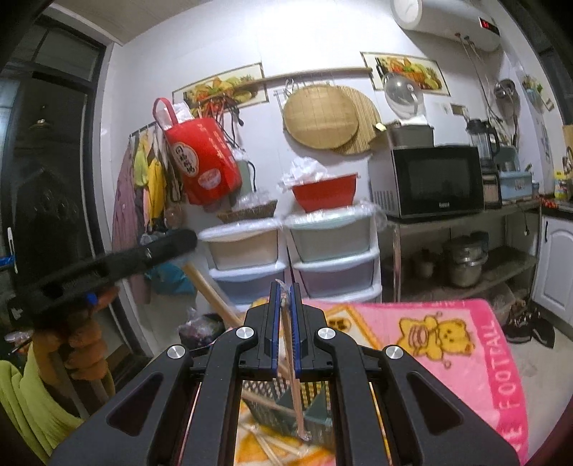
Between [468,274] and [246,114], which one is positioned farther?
[246,114]

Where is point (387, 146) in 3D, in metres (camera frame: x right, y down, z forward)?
(0.413, -0.357, 0.762)

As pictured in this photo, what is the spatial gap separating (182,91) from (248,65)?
437 mm

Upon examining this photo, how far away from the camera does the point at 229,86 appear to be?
1.021 meters

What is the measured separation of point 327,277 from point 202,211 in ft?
2.428

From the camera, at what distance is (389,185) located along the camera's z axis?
788 mm

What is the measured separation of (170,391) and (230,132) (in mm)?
1211

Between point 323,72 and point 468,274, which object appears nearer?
point 468,274

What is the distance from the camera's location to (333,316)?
0.637 meters

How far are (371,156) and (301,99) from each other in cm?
47.0

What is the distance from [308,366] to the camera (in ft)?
0.214

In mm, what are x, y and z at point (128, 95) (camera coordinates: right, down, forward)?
(-1164, -1038, 1069)

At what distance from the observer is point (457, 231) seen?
102.6 cm

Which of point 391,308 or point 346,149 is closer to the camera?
point 391,308

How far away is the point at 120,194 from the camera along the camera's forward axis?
1081 millimetres

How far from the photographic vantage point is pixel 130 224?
1.082 metres

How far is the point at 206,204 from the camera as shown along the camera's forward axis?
3.304 ft
